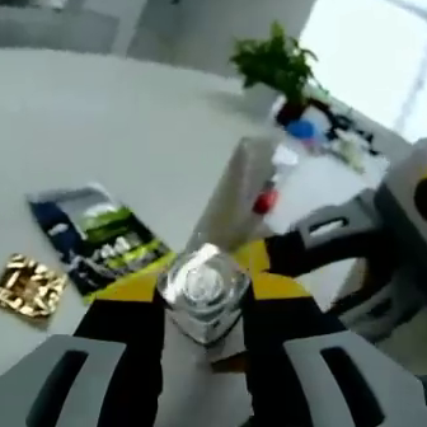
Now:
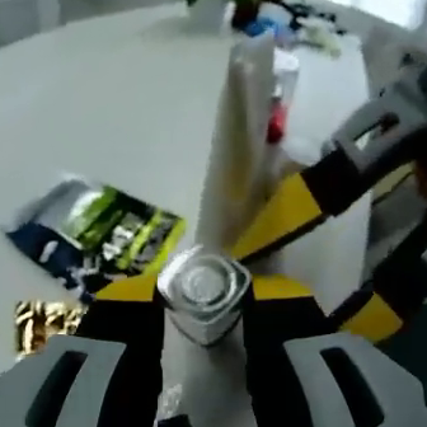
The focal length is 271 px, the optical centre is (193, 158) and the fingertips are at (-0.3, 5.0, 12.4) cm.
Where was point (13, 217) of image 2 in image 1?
[38, 194]
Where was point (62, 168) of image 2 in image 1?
[92, 177]
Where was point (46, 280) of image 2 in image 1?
[47, 248]
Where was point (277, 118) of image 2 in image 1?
[268, 198]
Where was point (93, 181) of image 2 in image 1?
[114, 197]
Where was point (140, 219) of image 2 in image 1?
[140, 239]
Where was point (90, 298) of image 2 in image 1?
[80, 279]
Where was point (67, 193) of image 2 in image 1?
[89, 196]
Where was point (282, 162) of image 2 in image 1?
[261, 230]
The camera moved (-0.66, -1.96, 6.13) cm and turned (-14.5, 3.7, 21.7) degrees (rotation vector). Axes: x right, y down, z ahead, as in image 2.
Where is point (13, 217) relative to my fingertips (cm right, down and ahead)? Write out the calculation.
In image 1: (38, 194)
Lens distortion: too large to triangulate
Depth by eye ≈ 23.1 cm
Right of the camera ≈ -18.8 cm
Down from the camera ≈ 6.1 cm
Offset = (right, down, depth) - fingertips = (-18.8, 6.1, 23.1) - (-0.3, 5.0, 12.4) = (-18.5, 1.1, 10.7) cm
Between the fingers? no
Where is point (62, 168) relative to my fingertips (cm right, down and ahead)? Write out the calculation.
In image 1: (92, 177)
Lens distortion: too large to triangulate
Depth by eye ≈ 29.5 cm
Right of the camera ≈ -15.6 cm
Down from the camera ≈ 1.1 cm
Offset = (right, down, depth) - fingertips = (-15.6, 1.1, 29.5) - (-0.3, 5.0, 12.4) = (-15.3, -3.9, 17.1) cm
Between the fingers? no
